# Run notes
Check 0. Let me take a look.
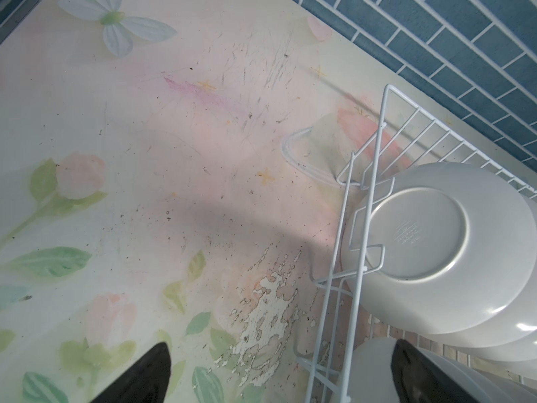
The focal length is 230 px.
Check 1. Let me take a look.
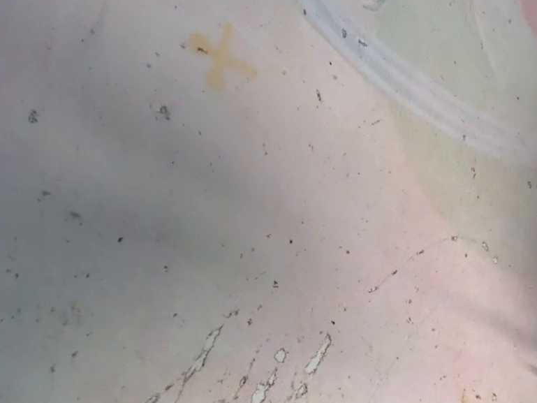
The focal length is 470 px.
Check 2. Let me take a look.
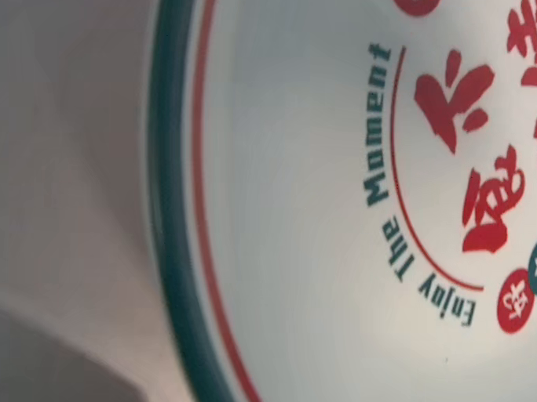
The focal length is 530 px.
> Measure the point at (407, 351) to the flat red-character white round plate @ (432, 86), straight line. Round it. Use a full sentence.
The distance of the point at (407, 351) from the flat red-character white round plate @ (432, 86) is about 6 cm.
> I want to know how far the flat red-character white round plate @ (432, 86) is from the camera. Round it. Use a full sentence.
The estimated depth of the flat red-character white round plate @ (432, 86) from the camera is 13 cm.
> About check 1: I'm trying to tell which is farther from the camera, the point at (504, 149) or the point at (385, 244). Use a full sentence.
Between the point at (504, 149) and the point at (385, 244), the object deeper in the scene is the point at (504, 149).
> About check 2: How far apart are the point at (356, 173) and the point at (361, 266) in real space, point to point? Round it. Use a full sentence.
A string stretched from the point at (356, 173) to the point at (361, 266) would measure 2 cm.
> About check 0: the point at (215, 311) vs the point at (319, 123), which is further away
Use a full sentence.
Between the point at (215, 311) and the point at (319, 123), the greater distance from the camera belongs to the point at (319, 123).
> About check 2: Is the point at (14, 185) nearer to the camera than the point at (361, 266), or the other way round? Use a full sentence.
Between the point at (361, 266) and the point at (14, 185), the one that comes first in depth is the point at (14, 185).
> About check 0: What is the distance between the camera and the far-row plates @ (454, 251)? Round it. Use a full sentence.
The distance from the camera to the far-row plates @ (454, 251) is 20 cm.
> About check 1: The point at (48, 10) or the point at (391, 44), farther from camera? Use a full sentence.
Depth comparison of the point at (48, 10) and the point at (391, 44): the farther is the point at (391, 44).
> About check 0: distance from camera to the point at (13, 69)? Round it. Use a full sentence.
The distance from the camera to the point at (13, 69) is 25 cm.
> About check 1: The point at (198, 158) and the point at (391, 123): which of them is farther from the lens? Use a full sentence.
Between the point at (198, 158) and the point at (391, 123), the greater distance from the camera belongs to the point at (391, 123).
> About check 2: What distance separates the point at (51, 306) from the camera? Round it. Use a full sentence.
In camera coordinates, the point at (51, 306) has a depth of 10 cm.
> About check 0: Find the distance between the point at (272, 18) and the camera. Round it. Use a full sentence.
From where the picture was taken, the point at (272, 18) is about 40 cm away.
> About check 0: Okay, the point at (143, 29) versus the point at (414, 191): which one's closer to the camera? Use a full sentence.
Of the point at (143, 29) and the point at (414, 191), the camera is closer to the point at (414, 191).
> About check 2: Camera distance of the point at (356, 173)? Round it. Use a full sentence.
The range from the camera to the point at (356, 173) is 12 cm.
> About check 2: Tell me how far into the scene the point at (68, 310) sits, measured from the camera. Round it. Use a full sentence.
The point at (68, 310) appears at a camera distance of 10 cm.
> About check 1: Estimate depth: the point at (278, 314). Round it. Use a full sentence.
In camera coordinates, the point at (278, 314) has a depth of 17 cm.
